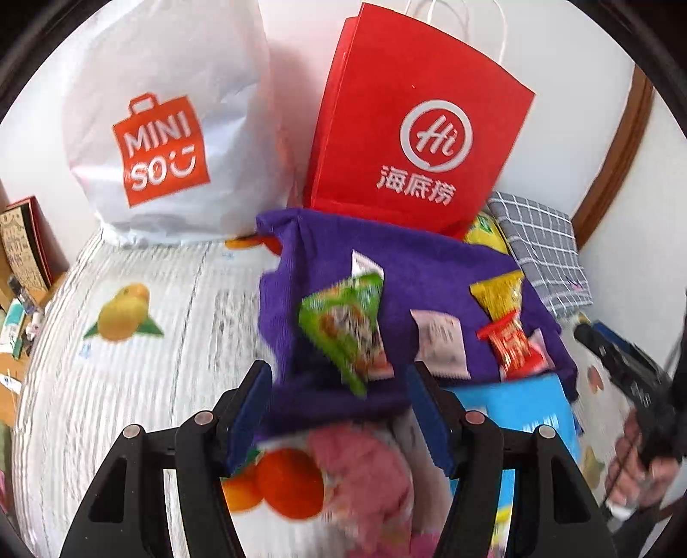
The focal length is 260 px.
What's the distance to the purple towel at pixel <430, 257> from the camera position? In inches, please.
Roughly 12.7 inches
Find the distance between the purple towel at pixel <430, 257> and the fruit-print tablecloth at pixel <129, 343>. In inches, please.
Roughly 13.4 inches
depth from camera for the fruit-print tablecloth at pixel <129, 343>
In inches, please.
Roughly 6.4 inches
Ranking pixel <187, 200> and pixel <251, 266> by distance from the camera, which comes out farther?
Pixel <251, 266>
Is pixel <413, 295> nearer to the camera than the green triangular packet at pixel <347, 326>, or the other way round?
The green triangular packet at pixel <347, 326>
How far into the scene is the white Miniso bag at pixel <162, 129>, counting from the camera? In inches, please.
Roughly 5.8 inches
